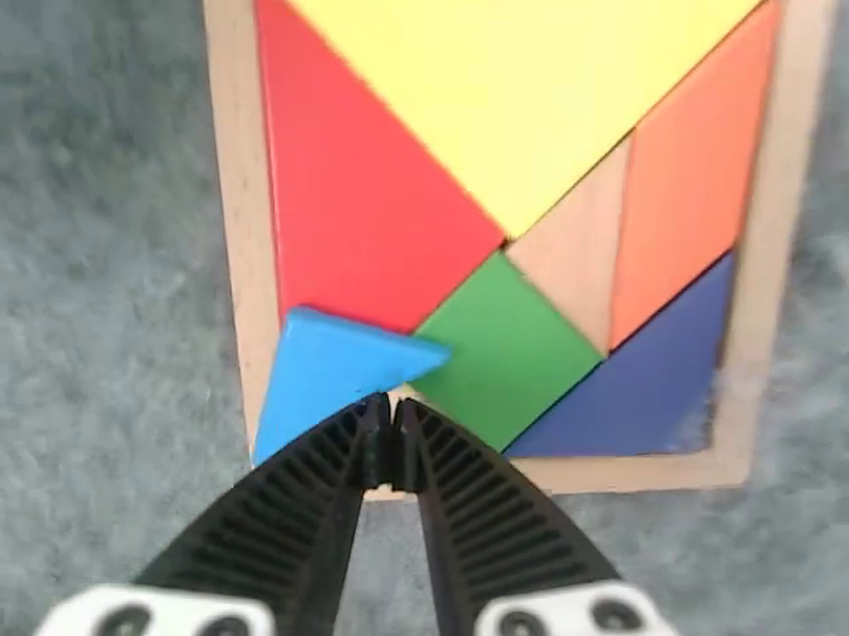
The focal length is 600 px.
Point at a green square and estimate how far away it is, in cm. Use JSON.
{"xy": [506, 345], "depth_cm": 13.9}
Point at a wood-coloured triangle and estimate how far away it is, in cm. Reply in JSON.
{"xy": [571, 252], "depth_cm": 13.6}
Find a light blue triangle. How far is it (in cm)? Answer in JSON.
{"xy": [324, 376], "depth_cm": 13.8}
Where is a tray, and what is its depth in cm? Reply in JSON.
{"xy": [232, 199], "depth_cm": 12.8}
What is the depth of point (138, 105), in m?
0.131
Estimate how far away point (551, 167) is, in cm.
12.9
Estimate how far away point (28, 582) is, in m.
0.167
